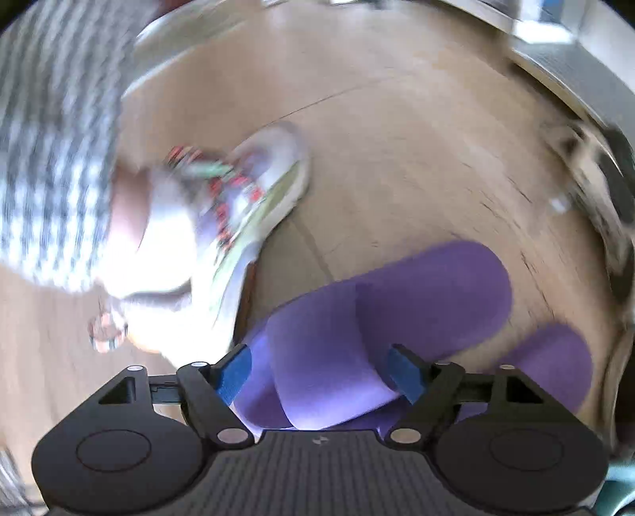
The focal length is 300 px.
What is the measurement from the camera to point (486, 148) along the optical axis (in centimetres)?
28.4

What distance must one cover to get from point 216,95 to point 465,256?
0.468 m

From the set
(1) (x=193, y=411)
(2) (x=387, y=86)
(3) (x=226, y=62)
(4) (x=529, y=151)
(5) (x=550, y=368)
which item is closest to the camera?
(1) (x=193, y=411)

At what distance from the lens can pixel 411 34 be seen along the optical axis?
39.9 centimetres

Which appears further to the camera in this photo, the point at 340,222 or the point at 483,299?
the point at 340,222

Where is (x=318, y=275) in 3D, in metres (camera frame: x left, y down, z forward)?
(0.004, -0.001, 0.269)

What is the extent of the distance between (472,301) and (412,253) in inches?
2.88

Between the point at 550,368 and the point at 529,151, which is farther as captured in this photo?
the point at 529,151

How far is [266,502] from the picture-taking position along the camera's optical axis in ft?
0.124

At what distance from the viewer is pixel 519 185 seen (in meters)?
0.261

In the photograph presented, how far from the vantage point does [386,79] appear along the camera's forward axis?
13.87 inches

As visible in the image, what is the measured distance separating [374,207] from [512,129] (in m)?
0.231

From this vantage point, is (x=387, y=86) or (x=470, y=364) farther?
(x=387, y=86)

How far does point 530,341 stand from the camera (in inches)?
8.00

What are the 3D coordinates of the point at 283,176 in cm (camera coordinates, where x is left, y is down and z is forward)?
(3.5, -8.9, 25.1)

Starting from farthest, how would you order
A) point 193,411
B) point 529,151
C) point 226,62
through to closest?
point 226,62
point 529,151
point 193,411

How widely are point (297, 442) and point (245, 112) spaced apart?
0.442 meters

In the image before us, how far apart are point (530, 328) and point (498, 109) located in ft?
0.967

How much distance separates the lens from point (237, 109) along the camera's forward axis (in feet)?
1.268

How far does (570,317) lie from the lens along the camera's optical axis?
0.679ft

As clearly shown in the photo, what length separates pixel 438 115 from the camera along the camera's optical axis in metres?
0.312

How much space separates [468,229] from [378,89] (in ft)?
0.798

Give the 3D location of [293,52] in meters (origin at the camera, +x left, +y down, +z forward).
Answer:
(0.053, -0.415, 0.427)
